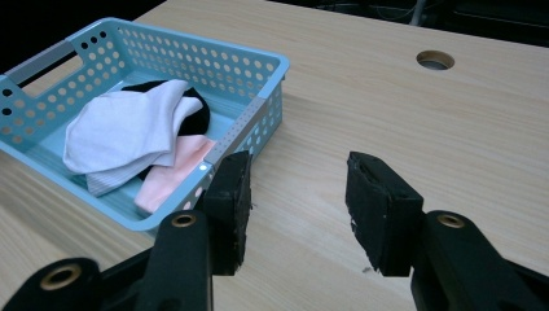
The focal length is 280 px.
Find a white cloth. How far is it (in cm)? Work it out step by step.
Position in the image: (122, 128)
Edges: (63, 160), (201, 103)
Size in pixels = √((201 − 63)² + (160 − 103)²) = 149 px
Actual size ≈ 16.2 cm
Distance = focal length × actual size / size in pixels = 280 × 16.2 / 149 = 30.4 cm
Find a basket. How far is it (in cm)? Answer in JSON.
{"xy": [128, 53], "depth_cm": 41.3}
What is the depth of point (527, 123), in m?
0.309
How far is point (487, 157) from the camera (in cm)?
28.7
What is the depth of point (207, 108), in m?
0.356
